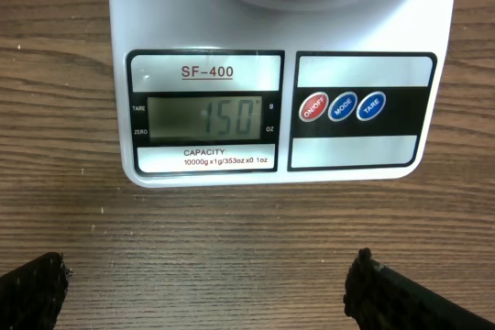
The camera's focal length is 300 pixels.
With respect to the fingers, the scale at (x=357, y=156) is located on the right.
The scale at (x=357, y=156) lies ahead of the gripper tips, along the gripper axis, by 6.5 centimeters.
